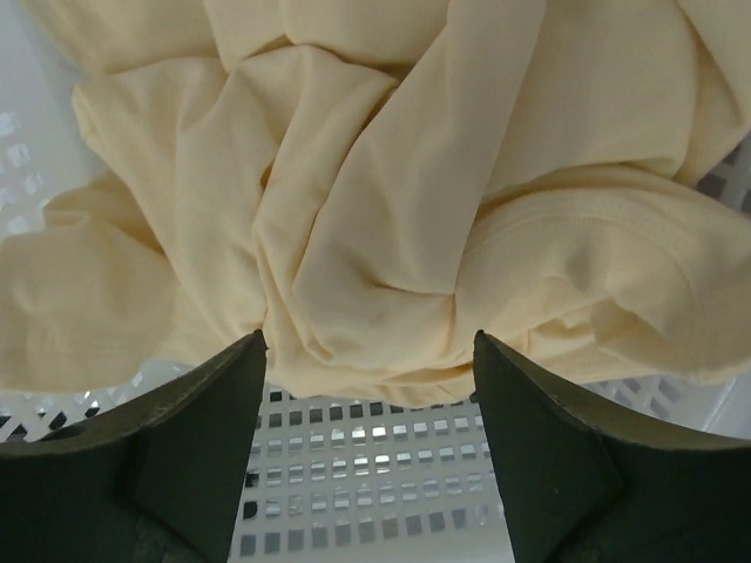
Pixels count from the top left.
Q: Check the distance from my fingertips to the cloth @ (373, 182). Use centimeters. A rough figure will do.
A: It's 5 cm.
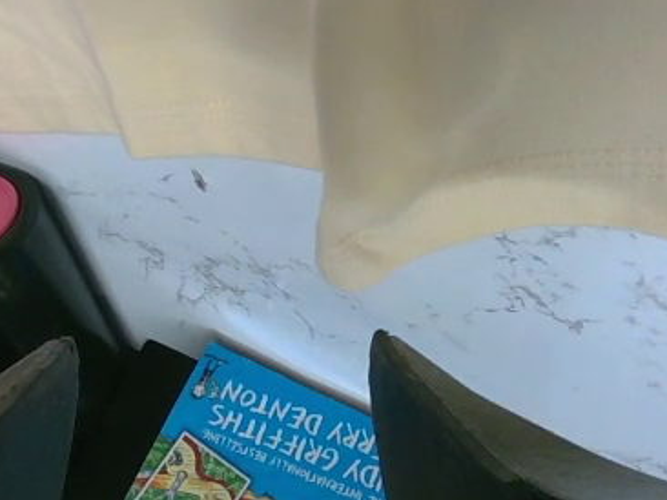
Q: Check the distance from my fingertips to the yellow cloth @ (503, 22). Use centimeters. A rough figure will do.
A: It's 9 cm.
